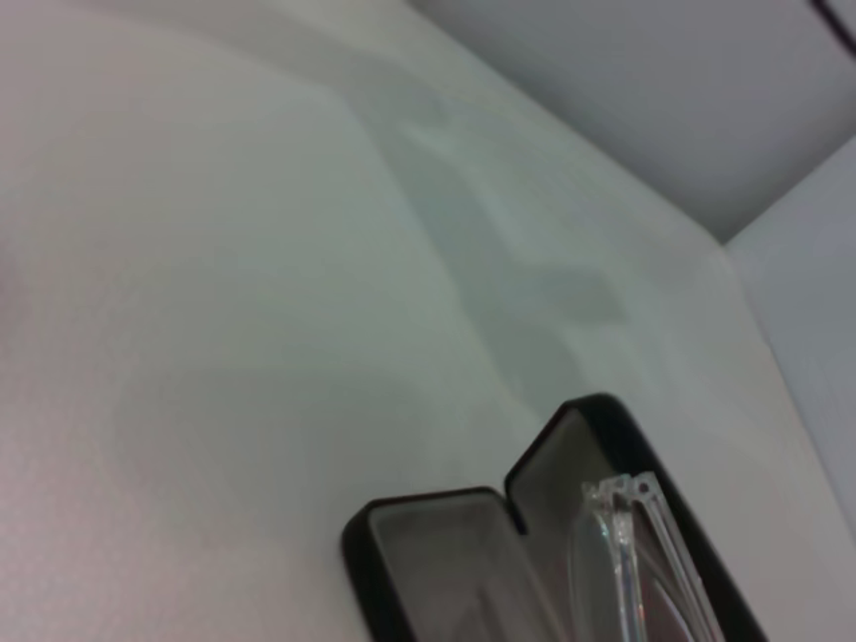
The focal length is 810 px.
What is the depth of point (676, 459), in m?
0.42
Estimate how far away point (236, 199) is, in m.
0.33
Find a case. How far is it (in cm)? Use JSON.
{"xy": [471, 565], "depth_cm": 27.5}
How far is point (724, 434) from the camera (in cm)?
47.3
